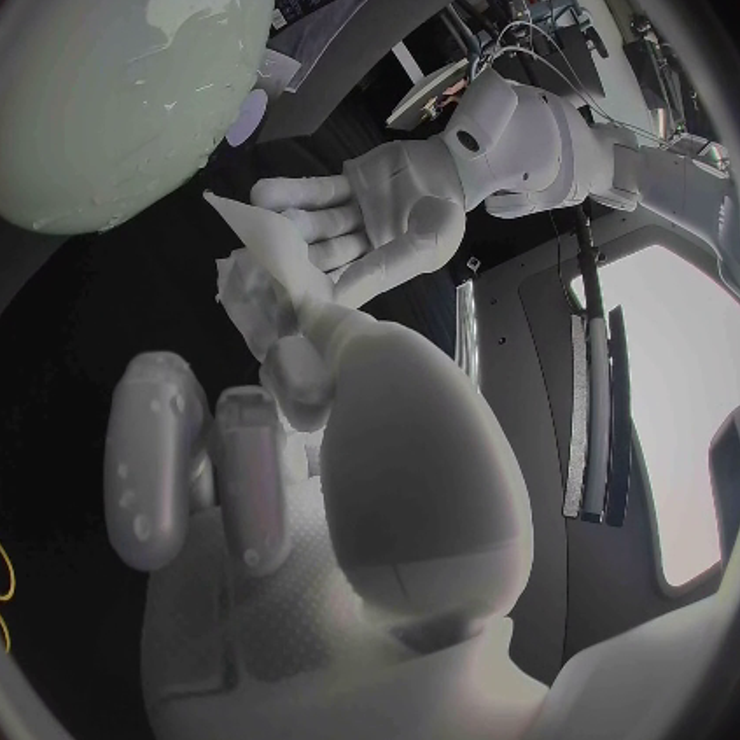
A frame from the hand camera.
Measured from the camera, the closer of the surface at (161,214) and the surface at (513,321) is the surface at (161,214).
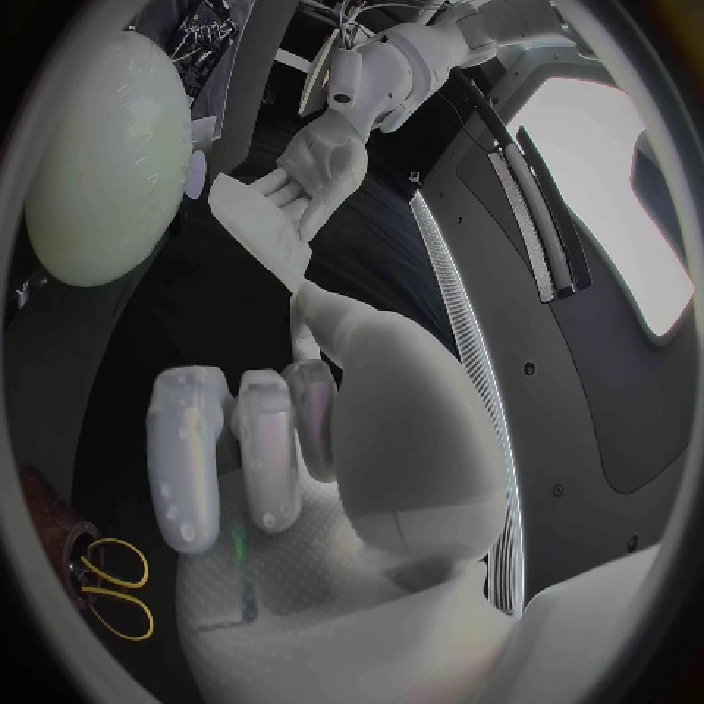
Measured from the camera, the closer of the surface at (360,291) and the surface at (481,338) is the surface at (360,291).
